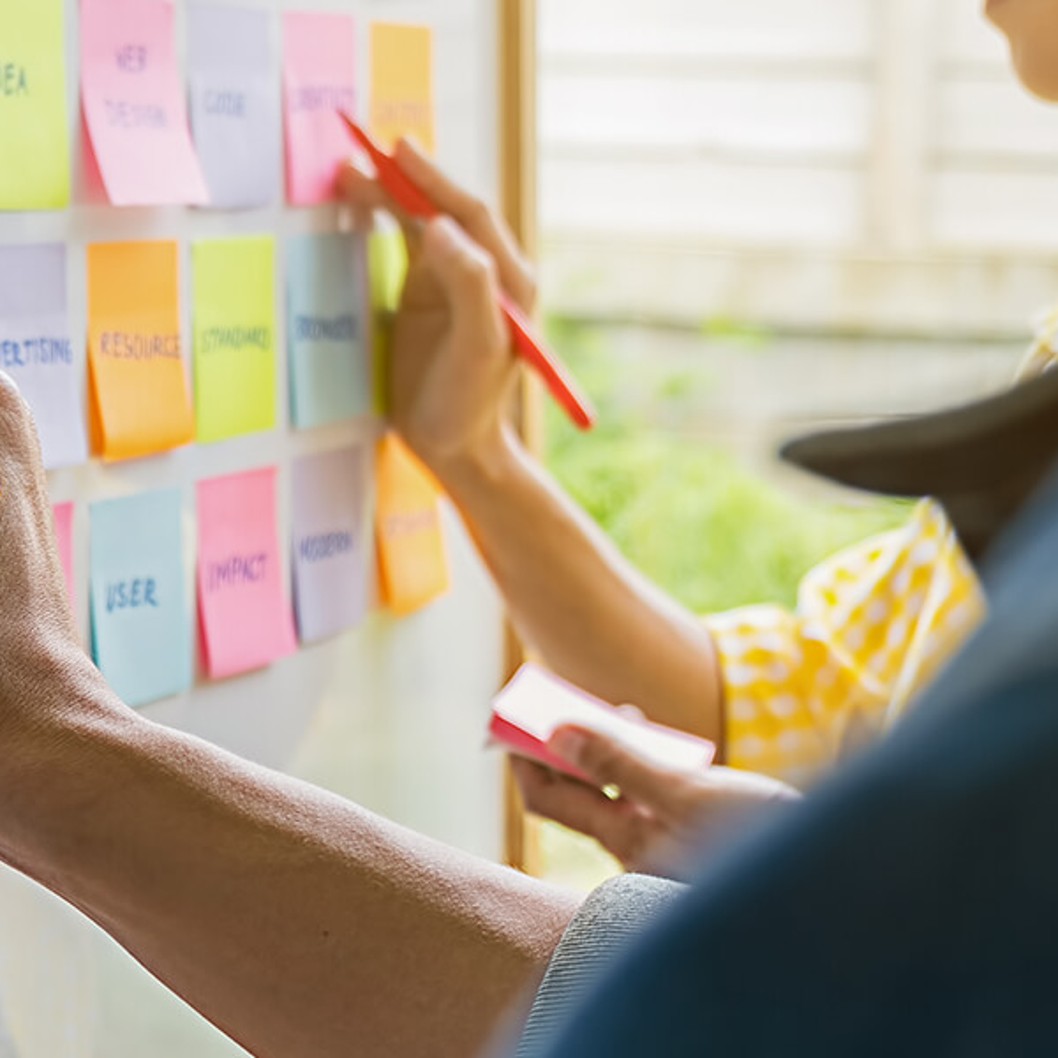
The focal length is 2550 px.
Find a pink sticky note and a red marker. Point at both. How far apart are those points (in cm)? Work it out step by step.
Pink sticky note: pixel (582, 713), depth ≈ 102.0 cm
Red marker: pixel (505, 305), depth ≈ 98.5 cm
Gap in the image plane ≈ 16.4 cm
Depth gap = 102.0 - 98.5 = 3.5 cm
Total distance = sqrt(gap in the image plane^2 + depth gap^2) = sqrt(16.4^2 + 3.5^2) = 16.8 cm
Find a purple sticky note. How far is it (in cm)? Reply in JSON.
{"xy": [29, 335], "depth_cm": 80.0}
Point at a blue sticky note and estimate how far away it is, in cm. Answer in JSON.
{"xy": [140, 593], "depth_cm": 85.9}
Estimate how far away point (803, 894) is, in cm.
37.1
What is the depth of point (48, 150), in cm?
80.0
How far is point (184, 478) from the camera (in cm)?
87.9
